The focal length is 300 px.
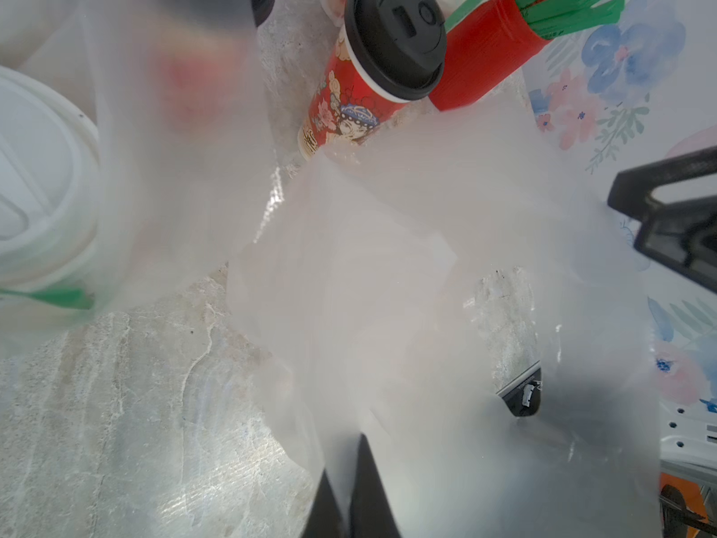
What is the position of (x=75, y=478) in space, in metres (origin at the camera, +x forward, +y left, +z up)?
(0.234, 0.227, -0.157)

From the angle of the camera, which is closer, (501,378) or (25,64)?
(25,64)

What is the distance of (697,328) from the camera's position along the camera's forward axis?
1.806ft

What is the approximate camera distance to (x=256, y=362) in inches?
12.16

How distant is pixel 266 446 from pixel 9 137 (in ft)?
0.962

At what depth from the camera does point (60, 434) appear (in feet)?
0.765

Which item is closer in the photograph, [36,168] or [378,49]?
[36,168]

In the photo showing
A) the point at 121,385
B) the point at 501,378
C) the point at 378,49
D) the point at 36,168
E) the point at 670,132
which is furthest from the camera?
the point at 670,132

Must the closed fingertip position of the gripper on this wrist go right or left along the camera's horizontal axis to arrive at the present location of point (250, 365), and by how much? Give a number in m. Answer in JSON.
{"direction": "left", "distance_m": 0.110}

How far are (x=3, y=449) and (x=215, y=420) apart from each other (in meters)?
0.144

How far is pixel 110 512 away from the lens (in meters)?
0.242

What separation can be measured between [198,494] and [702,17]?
0.894m

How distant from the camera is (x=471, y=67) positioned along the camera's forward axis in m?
0.428

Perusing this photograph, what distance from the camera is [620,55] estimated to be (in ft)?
1.825

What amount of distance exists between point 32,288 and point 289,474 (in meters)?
0.285

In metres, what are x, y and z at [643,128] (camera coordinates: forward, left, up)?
(0.552, -0.513, 0.237)

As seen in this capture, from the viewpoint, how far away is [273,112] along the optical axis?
0.348m

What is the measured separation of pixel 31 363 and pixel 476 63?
0.569 m

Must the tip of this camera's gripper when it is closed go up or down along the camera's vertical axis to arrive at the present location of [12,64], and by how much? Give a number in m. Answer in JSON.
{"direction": "up", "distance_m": 0.135}

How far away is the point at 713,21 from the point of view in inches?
18.32

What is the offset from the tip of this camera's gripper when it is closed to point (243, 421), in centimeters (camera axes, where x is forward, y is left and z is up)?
(20.2, 11.4, -9.0)

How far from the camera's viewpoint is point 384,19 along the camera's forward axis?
0.668 ft

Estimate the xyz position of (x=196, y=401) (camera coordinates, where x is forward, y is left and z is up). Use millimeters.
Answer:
(280, 153, -117)

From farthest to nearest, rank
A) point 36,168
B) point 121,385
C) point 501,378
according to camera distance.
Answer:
point 501,378 → point 121,385 → point 36,168

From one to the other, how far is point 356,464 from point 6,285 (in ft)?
0.444

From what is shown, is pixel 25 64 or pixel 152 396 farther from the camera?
pixel 152 396

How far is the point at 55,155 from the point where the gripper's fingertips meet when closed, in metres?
0.150
